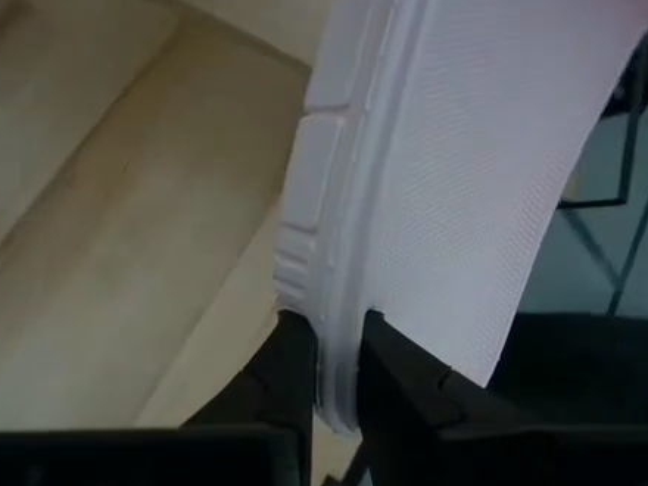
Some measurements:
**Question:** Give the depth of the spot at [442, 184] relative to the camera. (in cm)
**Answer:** 15.5 cm from the camera.

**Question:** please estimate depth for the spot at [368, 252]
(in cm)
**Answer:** Looks like 9.1 cm.

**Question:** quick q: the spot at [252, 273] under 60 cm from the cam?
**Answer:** Yes

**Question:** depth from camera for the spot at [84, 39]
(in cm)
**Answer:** That's 31.1 cm.

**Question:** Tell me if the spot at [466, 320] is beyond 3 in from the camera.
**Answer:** Yes

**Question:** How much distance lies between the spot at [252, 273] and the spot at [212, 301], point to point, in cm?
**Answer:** That's roughly 4.0 cm.

